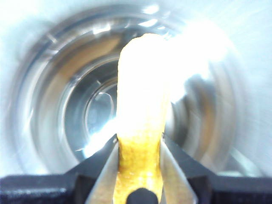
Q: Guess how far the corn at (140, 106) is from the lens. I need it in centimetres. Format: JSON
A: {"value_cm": 11.5}
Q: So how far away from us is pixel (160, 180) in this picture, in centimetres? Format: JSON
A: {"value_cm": 12.8}
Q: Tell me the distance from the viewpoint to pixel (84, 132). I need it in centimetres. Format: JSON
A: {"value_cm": 27.9}
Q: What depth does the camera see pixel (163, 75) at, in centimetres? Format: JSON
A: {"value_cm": 11.6}
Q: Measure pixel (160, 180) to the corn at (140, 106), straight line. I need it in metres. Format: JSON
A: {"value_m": 0.053}
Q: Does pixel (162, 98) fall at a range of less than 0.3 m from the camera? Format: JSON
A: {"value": true}
